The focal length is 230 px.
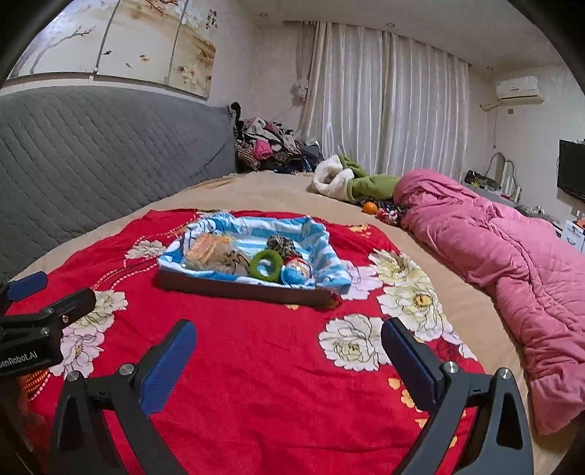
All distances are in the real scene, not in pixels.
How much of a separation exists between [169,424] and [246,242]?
0.436 meters

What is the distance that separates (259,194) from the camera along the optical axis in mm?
1022

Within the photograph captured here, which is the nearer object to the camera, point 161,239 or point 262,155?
point 161,239

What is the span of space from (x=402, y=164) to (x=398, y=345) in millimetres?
2897

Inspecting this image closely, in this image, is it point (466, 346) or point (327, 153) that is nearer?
point (466, 346)

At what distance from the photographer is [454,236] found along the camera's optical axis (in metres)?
0.531

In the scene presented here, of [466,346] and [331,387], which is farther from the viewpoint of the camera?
[466,346]

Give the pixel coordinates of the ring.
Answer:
(265,265)

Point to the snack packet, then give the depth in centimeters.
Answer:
(212, 252), 41.3 centimeters

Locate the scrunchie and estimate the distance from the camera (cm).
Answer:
[282,245], 46.1 cm

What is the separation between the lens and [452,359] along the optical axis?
8.93 inches

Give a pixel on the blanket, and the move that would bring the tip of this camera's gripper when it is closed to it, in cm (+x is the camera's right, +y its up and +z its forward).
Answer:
[256, 347], offset (-4.3, -7.8, 13.1)

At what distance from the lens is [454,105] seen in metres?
1.840

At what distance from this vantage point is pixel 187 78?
113.1 centimetres

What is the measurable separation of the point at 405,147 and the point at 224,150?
2113mm

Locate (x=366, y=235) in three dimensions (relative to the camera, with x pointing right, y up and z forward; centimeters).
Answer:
(21.8, 5.6, 62.0)

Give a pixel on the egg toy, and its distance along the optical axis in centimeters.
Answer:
[297,272], 37.0 centimeters

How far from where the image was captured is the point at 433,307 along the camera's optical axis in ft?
1.069

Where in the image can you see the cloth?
(322,252)

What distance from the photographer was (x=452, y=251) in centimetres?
52.8

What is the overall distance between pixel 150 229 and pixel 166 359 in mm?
587

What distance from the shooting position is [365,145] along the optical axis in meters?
2.325

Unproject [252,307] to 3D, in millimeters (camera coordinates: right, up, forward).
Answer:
(-59, -80, 337)
